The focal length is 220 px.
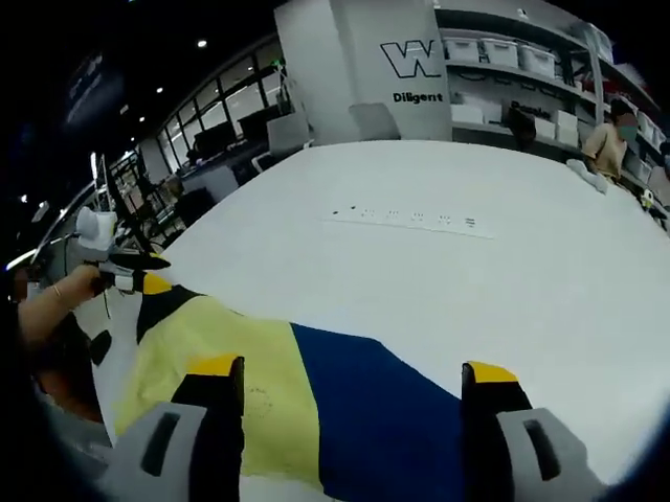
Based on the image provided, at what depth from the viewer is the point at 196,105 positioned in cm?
291.6

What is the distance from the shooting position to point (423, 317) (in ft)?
0.666

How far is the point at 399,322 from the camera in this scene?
205mm

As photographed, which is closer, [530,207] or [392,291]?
[392,291]

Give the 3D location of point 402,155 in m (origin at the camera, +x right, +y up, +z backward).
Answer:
(0.167, 0.325, -0.601)

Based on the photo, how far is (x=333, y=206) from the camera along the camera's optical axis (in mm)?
413

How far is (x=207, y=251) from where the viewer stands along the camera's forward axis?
393 millimetres

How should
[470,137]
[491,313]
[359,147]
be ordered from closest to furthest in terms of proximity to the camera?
[491,313] < [359,147] < [470,137]

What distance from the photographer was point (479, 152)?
0.573 m

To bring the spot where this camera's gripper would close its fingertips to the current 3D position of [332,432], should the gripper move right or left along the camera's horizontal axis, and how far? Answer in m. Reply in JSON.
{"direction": "left", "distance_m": 0.023}

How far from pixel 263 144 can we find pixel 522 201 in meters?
2.293

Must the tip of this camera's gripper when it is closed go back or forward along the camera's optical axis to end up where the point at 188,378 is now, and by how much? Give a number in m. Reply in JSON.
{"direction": "back", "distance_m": 0.058}

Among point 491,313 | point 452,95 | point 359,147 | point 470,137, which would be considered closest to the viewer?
point 491,313

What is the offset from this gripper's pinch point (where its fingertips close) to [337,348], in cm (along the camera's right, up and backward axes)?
(-2.0, -2.4, -6.3)

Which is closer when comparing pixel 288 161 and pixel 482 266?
pixel 482 266

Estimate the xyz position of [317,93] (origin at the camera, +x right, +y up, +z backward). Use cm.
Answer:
(-31.9, 179.3, -183.1)

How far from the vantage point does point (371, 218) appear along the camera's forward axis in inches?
13.98

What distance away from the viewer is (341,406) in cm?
14.7

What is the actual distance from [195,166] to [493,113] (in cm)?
329.0

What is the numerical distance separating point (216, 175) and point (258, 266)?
6.826ft

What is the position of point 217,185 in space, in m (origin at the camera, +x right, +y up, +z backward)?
(-1.343, 0.787, -1.889)

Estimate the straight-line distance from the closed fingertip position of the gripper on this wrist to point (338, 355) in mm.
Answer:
67

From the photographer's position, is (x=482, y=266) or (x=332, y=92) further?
(x=332, y=92)

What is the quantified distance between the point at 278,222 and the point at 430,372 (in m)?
0.366

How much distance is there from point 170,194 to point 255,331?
17.141 ft

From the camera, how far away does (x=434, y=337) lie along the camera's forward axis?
0.605 ft

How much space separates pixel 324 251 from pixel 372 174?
0.981 feet
